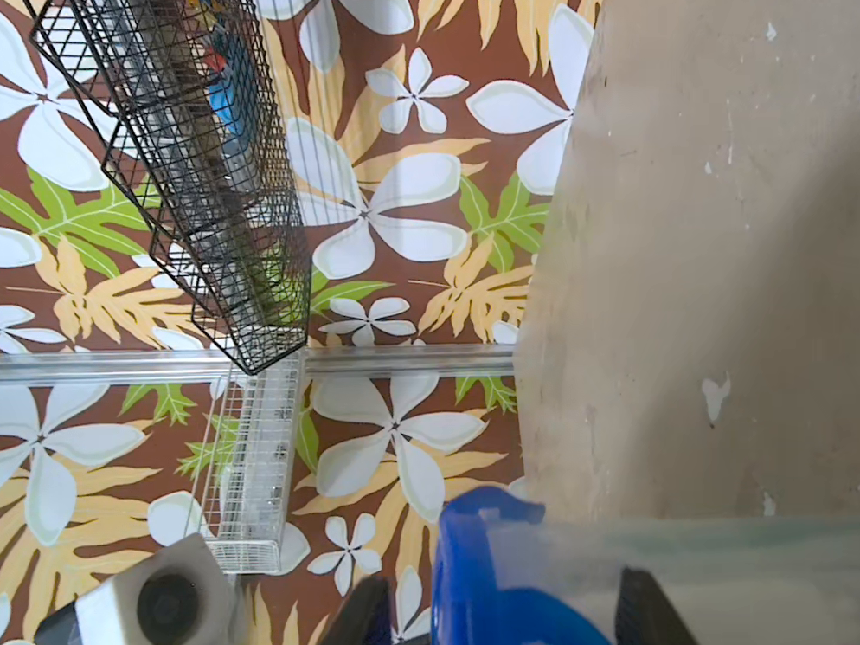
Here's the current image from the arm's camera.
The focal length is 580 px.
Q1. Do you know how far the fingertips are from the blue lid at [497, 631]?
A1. 0.2 in

